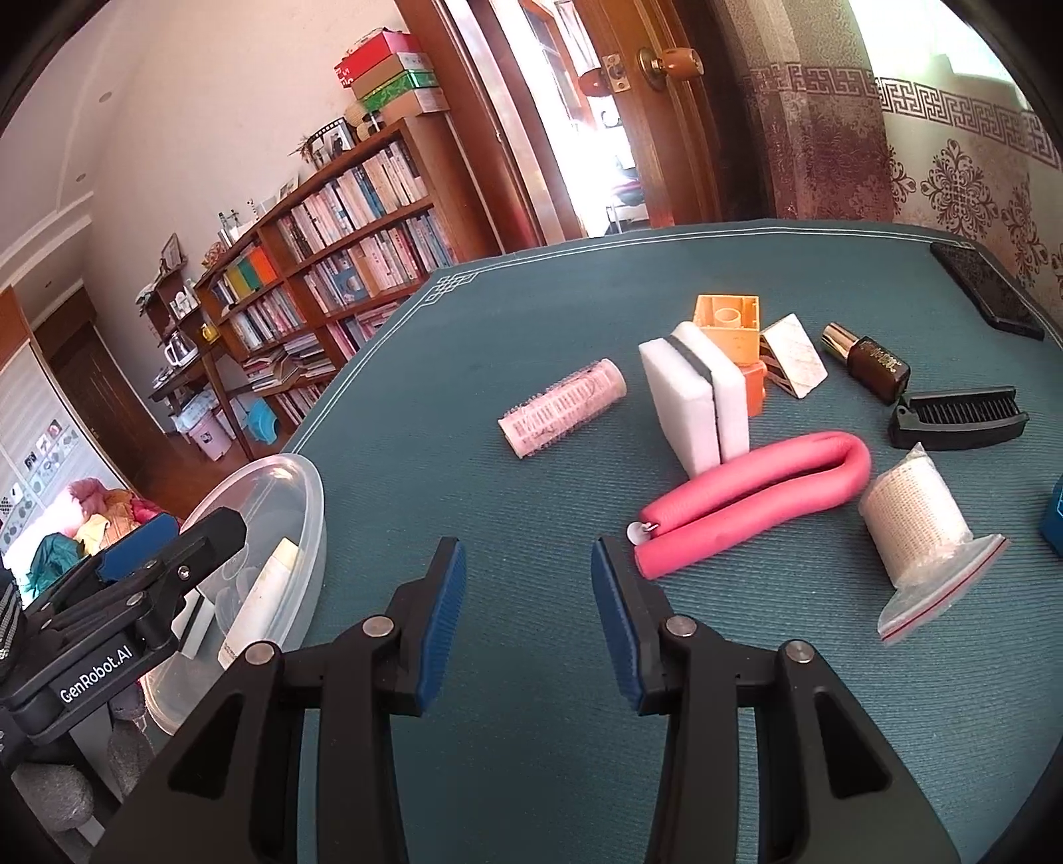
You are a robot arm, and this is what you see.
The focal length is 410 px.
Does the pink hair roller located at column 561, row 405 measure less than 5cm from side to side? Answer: yes
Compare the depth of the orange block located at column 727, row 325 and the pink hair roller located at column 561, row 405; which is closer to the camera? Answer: the orange block
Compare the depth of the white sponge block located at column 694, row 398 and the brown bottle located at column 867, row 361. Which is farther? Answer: the brown bottle
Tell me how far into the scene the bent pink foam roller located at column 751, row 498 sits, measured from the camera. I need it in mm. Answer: 129mm
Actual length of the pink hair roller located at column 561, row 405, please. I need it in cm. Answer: 6.9cm
